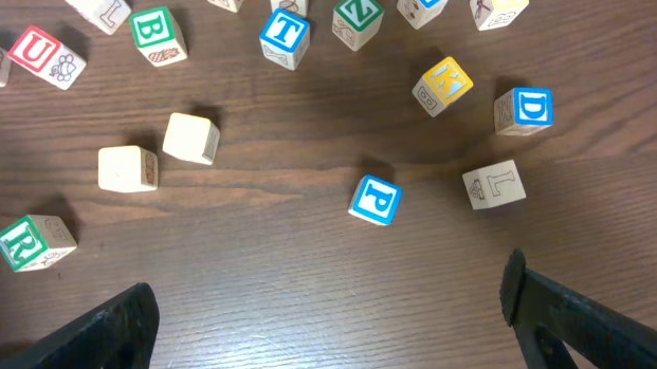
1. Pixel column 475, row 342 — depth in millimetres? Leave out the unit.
272
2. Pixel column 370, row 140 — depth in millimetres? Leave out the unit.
289
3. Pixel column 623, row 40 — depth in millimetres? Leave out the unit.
317
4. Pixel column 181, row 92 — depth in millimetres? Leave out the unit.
285
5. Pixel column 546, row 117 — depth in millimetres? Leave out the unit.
268
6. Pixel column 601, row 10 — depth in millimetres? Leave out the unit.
320
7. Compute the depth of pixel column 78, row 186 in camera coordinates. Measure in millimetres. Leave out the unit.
270
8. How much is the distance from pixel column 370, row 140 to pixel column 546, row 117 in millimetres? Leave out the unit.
137
